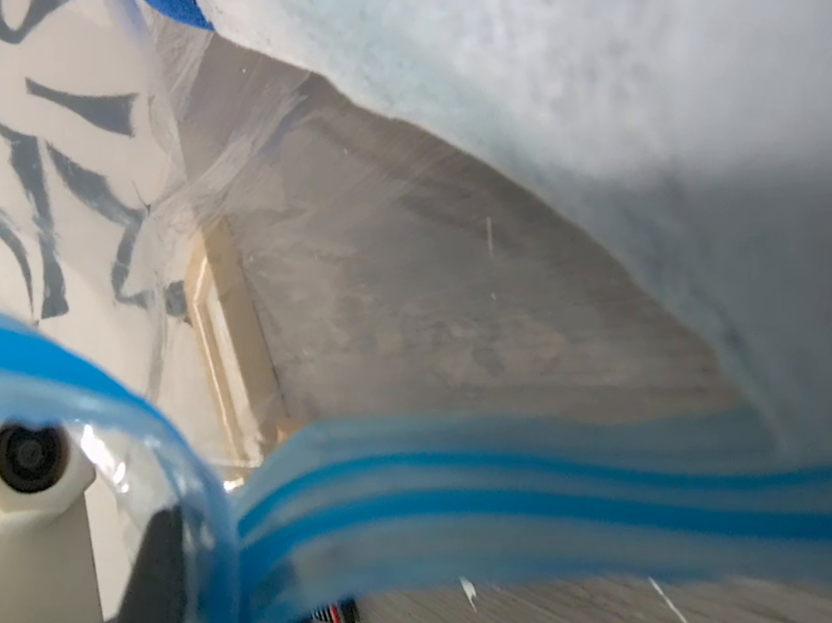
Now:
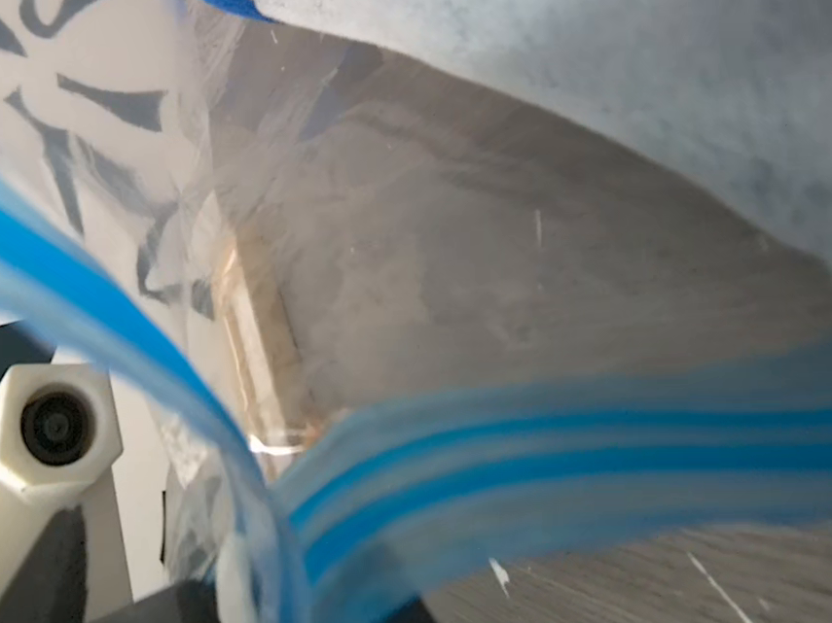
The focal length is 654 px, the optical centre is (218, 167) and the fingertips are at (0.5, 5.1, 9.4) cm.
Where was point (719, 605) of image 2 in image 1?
out of view
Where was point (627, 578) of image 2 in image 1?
[587, 597]
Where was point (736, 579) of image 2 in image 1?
[693, 603]
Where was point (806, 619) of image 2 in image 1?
out of view
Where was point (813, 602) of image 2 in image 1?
out of view
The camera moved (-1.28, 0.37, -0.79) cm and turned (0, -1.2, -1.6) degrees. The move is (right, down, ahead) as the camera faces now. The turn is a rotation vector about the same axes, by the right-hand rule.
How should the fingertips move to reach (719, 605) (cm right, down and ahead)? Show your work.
Same point in image 1: out of view, so can't triangulate
Depth ≈ 14.2 cm
Right of the camera ≈ 11.0 cm
Down from the camera ≈ 8.9 cm
Offset = (right, down, depth) - fingertips = (11.0, 8.9, 14.2) - (0.5, 5.1, 9.4) = (10.5, 3.8, 4.8) cm
Between the fingers? no
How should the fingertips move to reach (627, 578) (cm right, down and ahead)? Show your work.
Same point in image 1: (587, 597)
Lens distortion: small
Corrected for the turn = (587, 597) rotated by (0, 1.2, 1.6) degrees = (593, 613)
Parallax in y = 613 - 578 = 35 px
Pixels from centre = 613 - 167 = 446 px
Depth = (focal length · move down - pixels from centre · move ahead) / parallax = (654 · 0.37 - 446 · (-0.79)) / 35 = (241.98 - (-352.34)) / 35 = 594.32 / 35 = 17.0 cm
Right of the camera ≈ 10.7 cm
Down from the camera ≈ 10.0 cm
Offset = (right, down, depth) - fingertips = (10.7, 10.0, 17.0) - (0.5, 5.1, 9.4) = (10.2, 4.9, 7.6) cm
Between the fingers? no
